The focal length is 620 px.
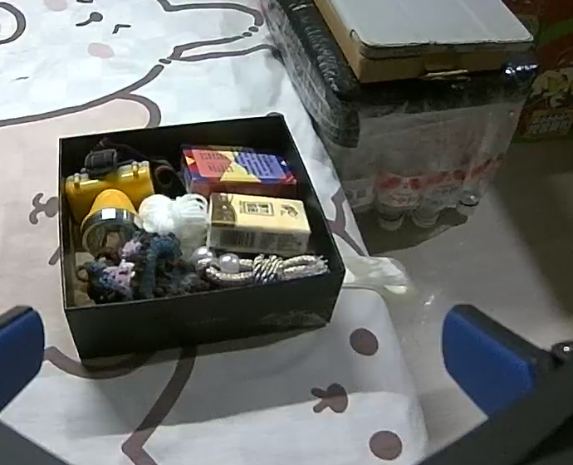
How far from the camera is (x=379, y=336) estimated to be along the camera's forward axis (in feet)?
1.617

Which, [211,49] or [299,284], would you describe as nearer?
[299,284]

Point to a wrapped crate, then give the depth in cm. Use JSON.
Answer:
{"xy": [415, 136], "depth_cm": 61.9}

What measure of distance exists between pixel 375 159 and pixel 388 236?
0.137 m

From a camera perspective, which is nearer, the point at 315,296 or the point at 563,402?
the point at 563,402

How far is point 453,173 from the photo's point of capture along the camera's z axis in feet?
2.259

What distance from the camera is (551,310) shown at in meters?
0.713

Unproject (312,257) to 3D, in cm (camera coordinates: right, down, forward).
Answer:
(1.9, 1.9, 45.8)

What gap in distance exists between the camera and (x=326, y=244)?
1.501 feet

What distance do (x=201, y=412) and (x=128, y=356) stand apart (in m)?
0.070

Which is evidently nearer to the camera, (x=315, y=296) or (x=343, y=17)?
(x=315, y=296)

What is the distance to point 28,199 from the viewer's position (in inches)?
20.93

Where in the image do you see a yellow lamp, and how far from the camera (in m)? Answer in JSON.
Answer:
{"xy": [106, 202], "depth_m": 0.476}

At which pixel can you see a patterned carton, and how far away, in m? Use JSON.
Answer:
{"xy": [235, 168], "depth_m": 0.514}

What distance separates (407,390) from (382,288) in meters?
0.101

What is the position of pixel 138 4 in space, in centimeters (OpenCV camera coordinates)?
(-19.2, -29.4, 75.1)

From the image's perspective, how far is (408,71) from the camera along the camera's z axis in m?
0.561

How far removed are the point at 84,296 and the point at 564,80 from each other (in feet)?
2.348

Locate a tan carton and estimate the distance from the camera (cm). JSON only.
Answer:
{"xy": [259, 222], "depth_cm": 45.8}

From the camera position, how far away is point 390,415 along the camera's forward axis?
0.447 m

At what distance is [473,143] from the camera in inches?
25.81
